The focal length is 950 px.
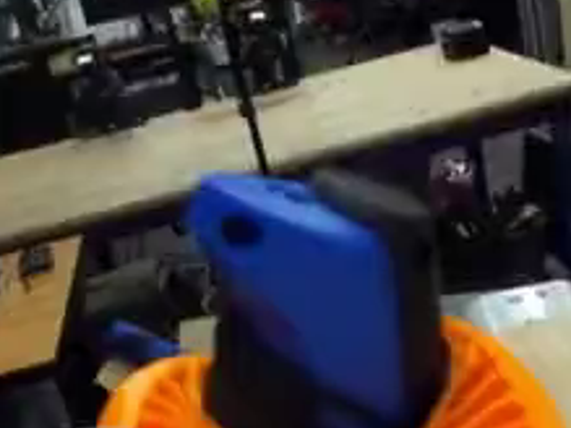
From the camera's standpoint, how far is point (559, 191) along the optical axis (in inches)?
99.69

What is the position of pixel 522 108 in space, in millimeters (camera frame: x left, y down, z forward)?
(-613, -271, 2472)

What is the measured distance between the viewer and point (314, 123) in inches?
108.00

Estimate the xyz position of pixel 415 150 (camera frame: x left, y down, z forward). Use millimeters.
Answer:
(-339, -164, 2484)

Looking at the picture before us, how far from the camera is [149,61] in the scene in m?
4.37

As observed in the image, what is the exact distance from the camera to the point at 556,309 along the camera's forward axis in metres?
1.01

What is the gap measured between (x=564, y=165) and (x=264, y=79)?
1283 millimetres

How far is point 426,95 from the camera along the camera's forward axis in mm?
2758

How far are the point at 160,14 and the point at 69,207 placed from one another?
2507 millimetres

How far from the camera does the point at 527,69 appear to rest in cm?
273.5

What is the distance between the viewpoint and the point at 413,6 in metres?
5.46

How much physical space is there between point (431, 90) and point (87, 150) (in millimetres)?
1202

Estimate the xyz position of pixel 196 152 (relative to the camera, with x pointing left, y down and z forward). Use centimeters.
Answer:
(26.2, -17.9, 287.6)

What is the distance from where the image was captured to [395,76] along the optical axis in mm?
3115

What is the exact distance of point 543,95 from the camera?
246.9 centimetres
